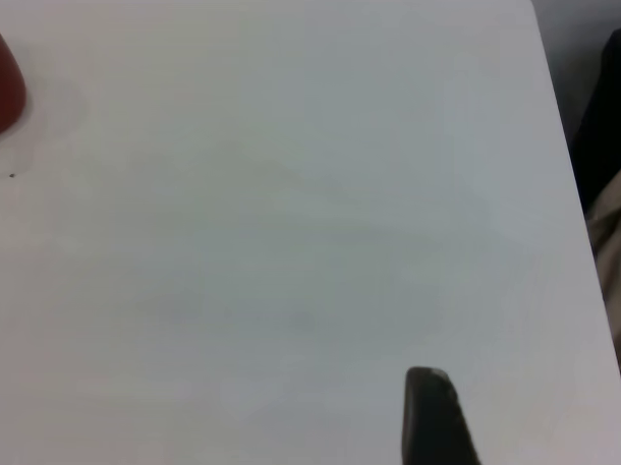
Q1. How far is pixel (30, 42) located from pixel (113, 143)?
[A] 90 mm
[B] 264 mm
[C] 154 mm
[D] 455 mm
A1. [C]

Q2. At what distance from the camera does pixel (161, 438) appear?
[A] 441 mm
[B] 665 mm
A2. [A]

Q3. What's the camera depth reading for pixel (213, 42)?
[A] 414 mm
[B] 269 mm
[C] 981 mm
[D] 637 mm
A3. [D]

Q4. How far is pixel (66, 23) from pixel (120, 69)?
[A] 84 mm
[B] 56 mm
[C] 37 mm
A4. [A]

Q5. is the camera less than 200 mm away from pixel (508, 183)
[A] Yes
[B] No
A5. [B]

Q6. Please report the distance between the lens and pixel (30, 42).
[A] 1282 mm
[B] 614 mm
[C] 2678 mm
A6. [B]

